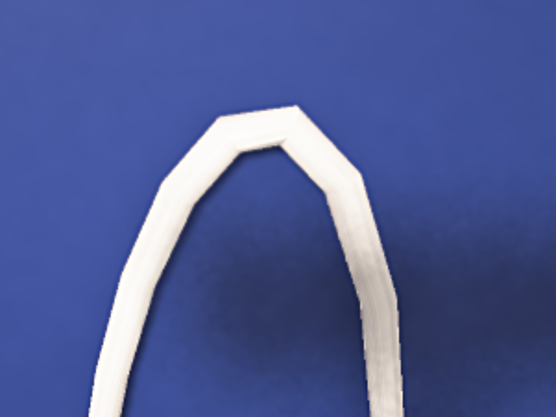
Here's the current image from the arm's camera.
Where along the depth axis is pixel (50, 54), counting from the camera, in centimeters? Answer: Estimated at 10.3 cm.
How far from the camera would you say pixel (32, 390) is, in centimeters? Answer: Approximately 12.8 cm.
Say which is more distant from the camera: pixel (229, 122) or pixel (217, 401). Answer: Pixel (217, 401) lies farther out.
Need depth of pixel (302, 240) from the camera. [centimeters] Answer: About 12.2 cm.
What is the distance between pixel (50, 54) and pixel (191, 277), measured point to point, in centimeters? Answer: It comes to 4.5 cm.
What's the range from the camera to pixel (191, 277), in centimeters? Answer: 12.2 cm from the camera.
